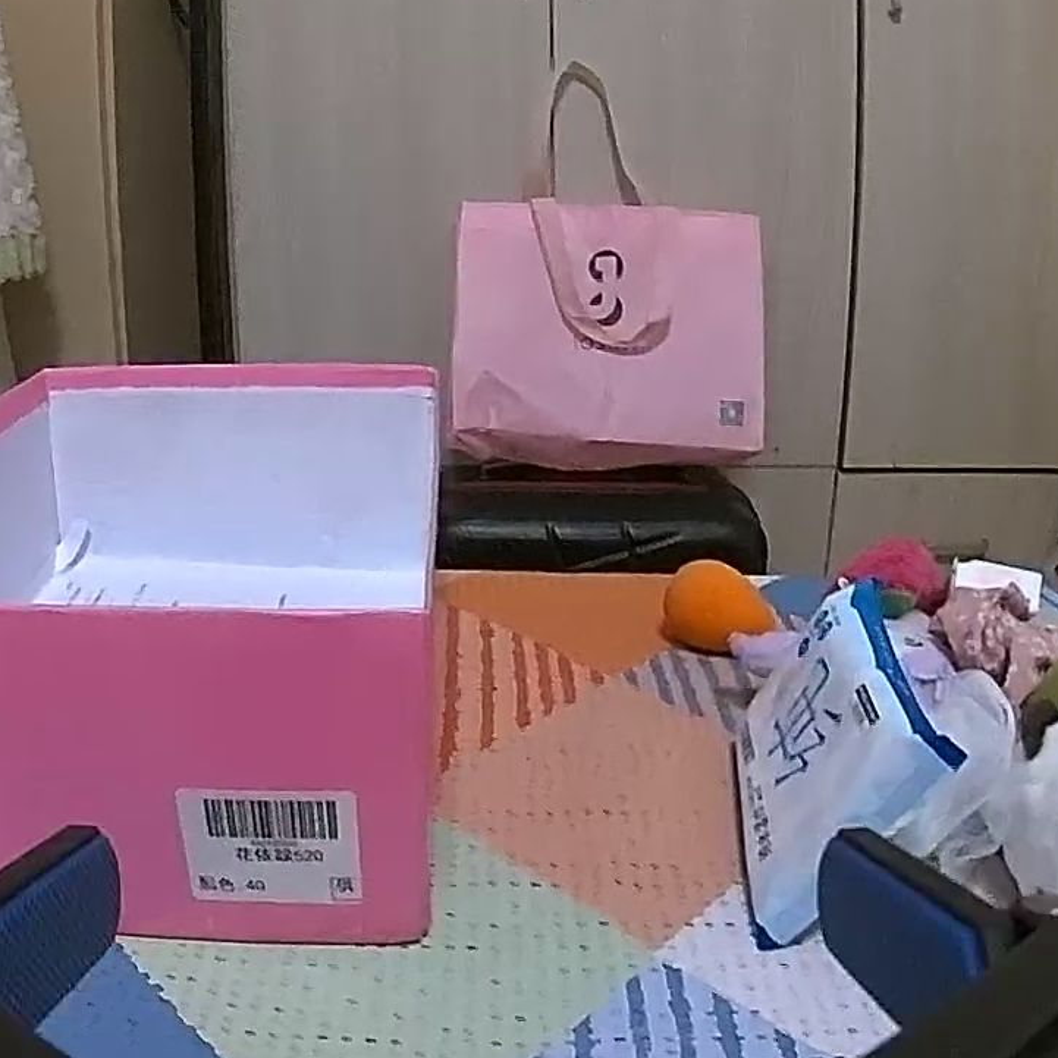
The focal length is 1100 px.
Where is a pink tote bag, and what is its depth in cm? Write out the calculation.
Location: (603, 327)
Edge pixels: (457, 265), (760, 265)
Size in the image = 760 - 457 = 303 px
Real size ≈ 31.6 cm
Distance from the camera = focal length * real size / size in the image = 1100 * 31.6 / 303 = 114.7 cm
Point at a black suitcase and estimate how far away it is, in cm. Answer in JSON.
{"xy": [498, 514], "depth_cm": 107.6}
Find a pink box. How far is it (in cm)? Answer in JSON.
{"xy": [0, 686], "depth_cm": 27.8}
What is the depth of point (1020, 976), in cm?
7.8
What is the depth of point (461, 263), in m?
1.093
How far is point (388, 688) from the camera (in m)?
0.279
